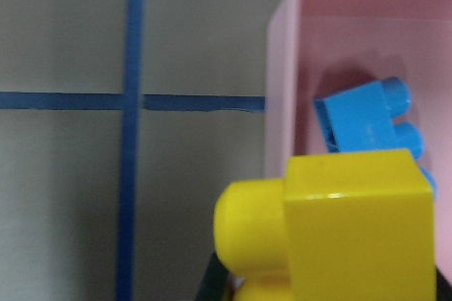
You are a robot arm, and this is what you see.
In 3D, how far are the fingertips from the yellow block at <355, 253> in inches? Answer: 1.7
